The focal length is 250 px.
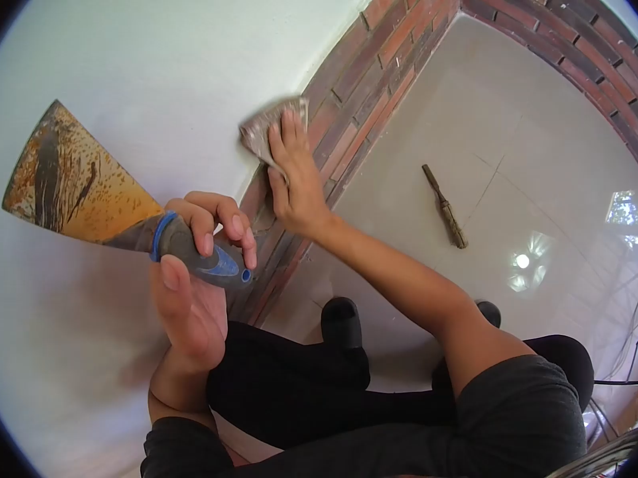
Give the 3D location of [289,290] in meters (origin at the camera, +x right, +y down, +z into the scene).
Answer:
(-0.114, 0.200, 0.936)

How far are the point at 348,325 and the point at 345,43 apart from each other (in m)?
0.636

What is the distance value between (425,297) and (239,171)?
0.294 metres

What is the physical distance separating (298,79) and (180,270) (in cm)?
26.2

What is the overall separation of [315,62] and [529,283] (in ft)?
5.837

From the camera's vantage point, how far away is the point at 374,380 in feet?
2.094

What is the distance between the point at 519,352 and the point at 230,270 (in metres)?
0.306

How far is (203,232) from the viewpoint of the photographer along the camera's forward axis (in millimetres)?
138

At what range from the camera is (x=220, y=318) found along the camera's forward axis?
202mm

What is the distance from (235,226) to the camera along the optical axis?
0.150 m

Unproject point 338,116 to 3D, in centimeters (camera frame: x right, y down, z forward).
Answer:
(3.3, -20.6, 37.8)

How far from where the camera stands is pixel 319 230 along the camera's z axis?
354 millimetres

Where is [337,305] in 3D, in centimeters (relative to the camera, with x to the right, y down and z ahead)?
(5.0, 18.3, 66.2)

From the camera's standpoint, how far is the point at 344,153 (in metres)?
0.497

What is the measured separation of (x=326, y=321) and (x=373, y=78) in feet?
2.026

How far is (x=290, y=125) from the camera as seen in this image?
0.276m

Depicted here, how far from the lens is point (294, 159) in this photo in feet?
0.976

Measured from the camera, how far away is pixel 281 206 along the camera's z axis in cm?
32.0
